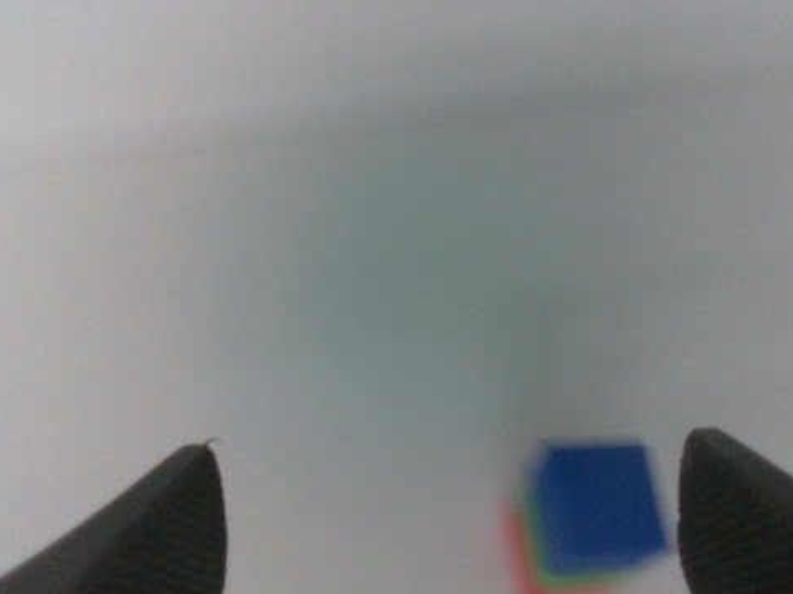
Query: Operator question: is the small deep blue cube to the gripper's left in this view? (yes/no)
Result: no
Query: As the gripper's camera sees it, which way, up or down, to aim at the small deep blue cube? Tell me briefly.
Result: Down, as the camera sees it.
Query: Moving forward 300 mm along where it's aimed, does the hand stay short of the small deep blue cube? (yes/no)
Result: no
